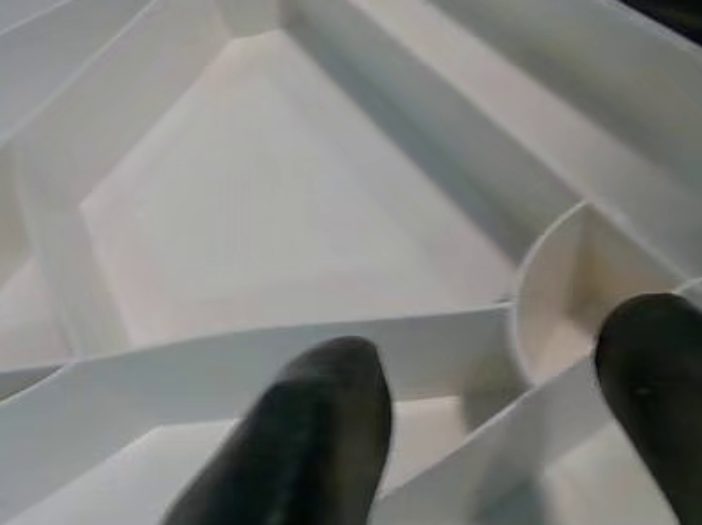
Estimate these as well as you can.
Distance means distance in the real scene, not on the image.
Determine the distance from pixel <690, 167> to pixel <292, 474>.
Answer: Approximately 13.1 centimetres.
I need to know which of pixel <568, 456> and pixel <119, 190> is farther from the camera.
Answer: Pixel <119, 190>.
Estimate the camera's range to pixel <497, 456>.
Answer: Approximately 12.1 centimetres.
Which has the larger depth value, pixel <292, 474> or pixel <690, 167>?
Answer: Pixel <690, 167>.
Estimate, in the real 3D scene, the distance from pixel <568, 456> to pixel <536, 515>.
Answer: Approximately 1.2 centimetres.
